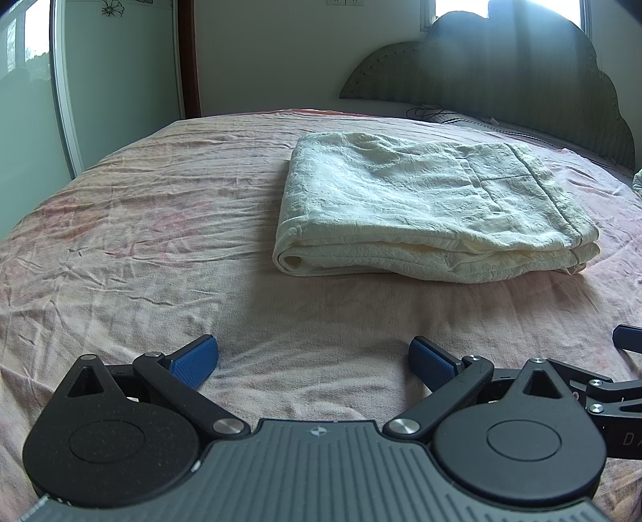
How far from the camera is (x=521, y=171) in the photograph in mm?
241

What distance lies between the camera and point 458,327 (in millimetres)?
152

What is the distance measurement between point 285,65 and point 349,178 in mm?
1575

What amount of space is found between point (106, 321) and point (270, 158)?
0.957ft

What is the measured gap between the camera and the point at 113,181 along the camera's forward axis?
31.3 cm

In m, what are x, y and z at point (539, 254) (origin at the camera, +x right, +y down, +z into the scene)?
(0.154, -0.011, 0.168)

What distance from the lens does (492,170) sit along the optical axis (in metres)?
0.257

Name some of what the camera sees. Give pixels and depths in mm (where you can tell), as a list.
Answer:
- folded cream pants (425, 209)
- bed (141, 225): 233 mm

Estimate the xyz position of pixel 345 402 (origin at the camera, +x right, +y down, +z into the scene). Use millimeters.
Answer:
(12, 57, 120)

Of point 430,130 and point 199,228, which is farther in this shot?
point 430,130

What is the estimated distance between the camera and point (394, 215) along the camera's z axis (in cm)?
17.3

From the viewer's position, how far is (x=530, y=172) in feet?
0.775

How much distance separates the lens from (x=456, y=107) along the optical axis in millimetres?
1281

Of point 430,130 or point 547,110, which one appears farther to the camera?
point 547,110

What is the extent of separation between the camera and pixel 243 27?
4.134 feet

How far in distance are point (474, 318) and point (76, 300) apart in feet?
0.841

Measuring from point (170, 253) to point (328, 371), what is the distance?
0.473 ft

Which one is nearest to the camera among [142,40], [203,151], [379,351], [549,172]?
[379,351]
